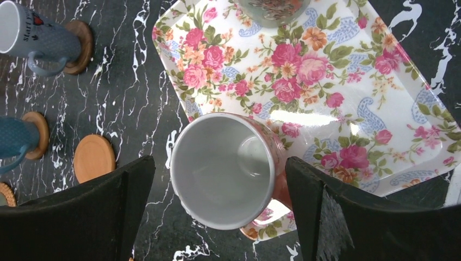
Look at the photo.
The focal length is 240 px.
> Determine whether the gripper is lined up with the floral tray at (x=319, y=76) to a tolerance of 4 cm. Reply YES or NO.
NO
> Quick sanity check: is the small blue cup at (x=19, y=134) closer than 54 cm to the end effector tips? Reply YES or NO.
YES
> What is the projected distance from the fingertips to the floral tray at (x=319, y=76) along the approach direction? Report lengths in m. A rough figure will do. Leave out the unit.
0.11
